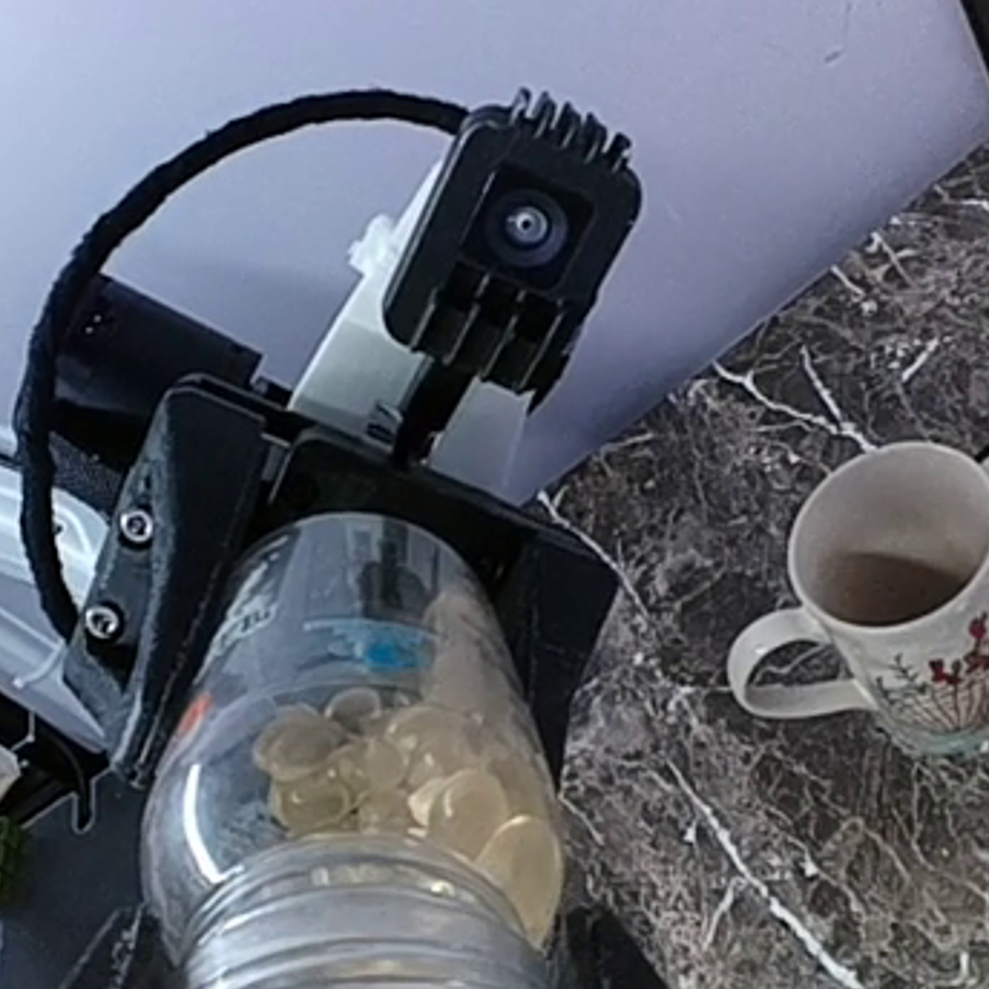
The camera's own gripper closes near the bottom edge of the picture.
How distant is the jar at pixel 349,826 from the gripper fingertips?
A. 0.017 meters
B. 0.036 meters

A

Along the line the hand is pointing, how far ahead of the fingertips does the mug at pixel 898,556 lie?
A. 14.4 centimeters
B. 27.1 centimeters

B

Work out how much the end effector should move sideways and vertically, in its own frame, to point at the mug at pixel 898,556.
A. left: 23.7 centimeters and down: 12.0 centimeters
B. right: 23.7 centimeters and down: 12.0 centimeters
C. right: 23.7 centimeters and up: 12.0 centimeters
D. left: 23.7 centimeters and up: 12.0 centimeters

B

